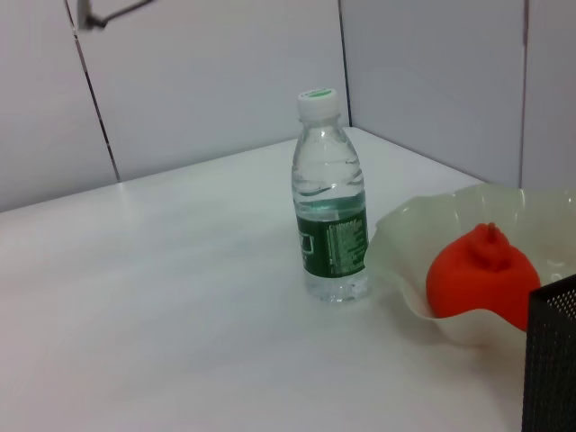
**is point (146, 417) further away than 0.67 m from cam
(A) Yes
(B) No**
(B) No

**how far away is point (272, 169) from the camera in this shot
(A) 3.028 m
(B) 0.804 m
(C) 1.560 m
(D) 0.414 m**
(B) 0.804 m

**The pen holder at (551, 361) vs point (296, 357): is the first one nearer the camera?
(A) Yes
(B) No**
(A) Yes

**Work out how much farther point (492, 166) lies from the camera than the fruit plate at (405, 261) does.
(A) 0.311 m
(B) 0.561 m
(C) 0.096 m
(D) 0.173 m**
(D) 0.173 m

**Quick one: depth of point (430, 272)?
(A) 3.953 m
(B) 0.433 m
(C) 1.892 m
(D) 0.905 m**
(B) 0.433 m

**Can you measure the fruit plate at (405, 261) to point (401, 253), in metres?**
0.008 m

